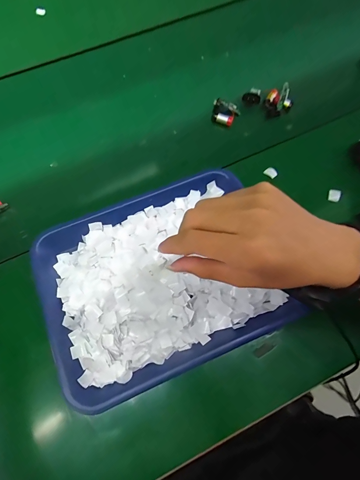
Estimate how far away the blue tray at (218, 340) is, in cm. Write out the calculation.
Endpoints: (75, 410), (303, 303)
True size ≈ 35.9 cm
Apparent size = √((303 − 75)² + (410 − 303)²) = 252 px
Focal length ≈ 260 px
Distance = focal length × true size / apparent size = 260 × 35.9 / 252 = 37.0 cm
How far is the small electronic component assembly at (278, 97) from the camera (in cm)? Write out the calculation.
Endpoints: (263, 104), (289, 92)
True size ≈ 5.4 cm
Apparent size = √((289 − 263)² + (104 − 92)²) = 29 px
Distance = focal length × true size / apparent size = 260 × 5.4 / 29 = 48.4 cm
